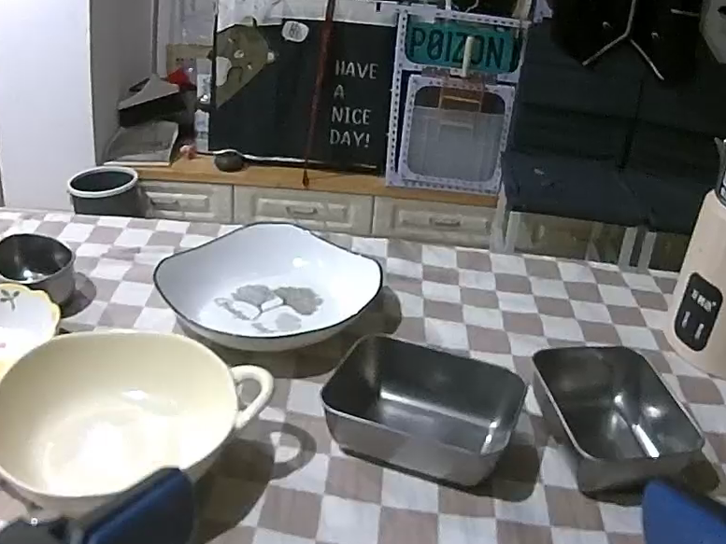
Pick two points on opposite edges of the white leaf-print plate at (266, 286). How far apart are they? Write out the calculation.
Physical size ≈ 20.7 cm
Edge pixels: (171, 310), (381, 268)
Apparent size = √((381 − 171)² + (310 − 268)²) = 214 px
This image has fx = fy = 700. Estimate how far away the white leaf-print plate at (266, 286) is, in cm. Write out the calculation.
Depth = focal length × physical size / apparent size = 700 × 20.7 / 214 = 67.7 cm
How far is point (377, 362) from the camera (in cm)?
58.0
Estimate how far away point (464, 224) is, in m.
2.348
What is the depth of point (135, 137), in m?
2.383
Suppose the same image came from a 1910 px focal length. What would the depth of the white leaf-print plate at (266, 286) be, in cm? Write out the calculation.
Depth = focal length × physical size / apparent size = 1910 × 20.7 / 214 = 184.8 cm
